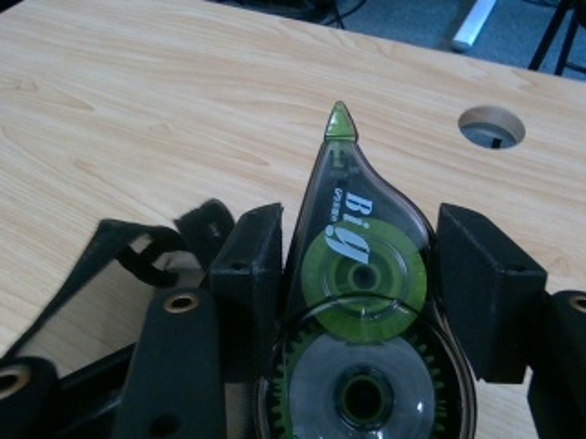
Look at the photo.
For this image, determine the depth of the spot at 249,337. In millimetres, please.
73
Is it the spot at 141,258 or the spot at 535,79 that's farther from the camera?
spot at 535,79
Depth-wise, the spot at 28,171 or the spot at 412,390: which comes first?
spot at 412,390
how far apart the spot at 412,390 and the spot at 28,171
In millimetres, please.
342
